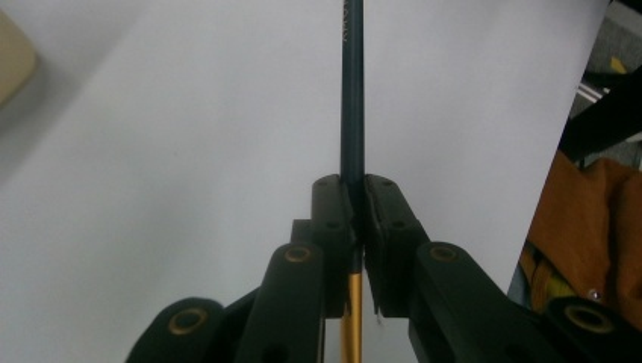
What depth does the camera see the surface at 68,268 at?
The surface at 68,268 sits about 0.171 m away.
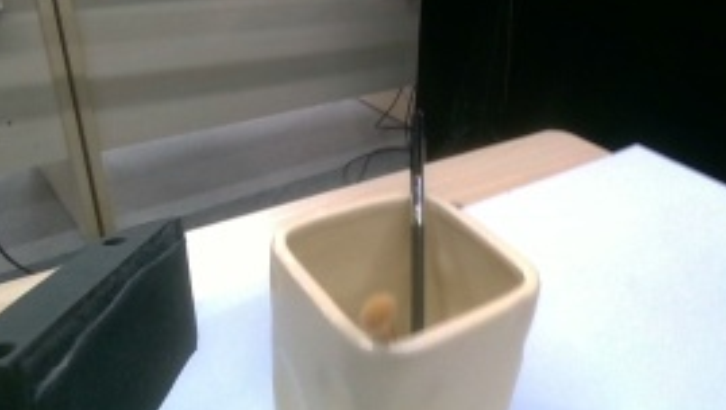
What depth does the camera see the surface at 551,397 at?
The surface at 551,397 sits about 0.303 m away.
